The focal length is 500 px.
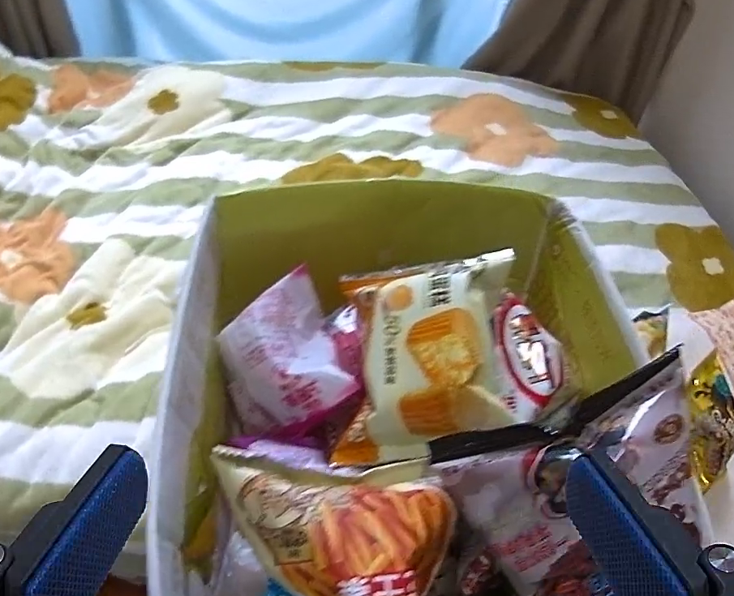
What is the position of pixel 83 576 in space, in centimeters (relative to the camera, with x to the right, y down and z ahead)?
(-5.2, 5.1, 7.0)

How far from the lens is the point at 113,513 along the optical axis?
0.279 ft

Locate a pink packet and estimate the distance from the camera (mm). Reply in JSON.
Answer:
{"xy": [281, 357], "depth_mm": 307}

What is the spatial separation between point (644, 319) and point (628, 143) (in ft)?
3.450

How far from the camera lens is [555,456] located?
0.592 ft

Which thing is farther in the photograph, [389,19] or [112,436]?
[389,19]

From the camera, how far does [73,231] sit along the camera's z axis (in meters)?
0.728

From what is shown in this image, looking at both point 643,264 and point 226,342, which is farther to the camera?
point 643,264

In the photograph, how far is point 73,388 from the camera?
1.803 feet

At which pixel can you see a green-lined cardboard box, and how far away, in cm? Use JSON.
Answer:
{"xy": [589, 308], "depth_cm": 32.8}

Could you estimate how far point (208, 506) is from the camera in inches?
9.74

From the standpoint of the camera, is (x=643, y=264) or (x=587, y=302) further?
(x=643, y=264)

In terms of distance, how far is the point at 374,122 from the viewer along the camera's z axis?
105.9 cm

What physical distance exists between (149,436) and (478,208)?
0.428m

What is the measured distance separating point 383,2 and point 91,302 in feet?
3.970

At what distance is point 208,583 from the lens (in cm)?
22.1

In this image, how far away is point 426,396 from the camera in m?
0.248

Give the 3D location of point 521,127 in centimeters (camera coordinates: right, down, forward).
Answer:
(38.3, -42.3, 114.5)

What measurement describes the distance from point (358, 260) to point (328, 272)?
2.6 centimetres
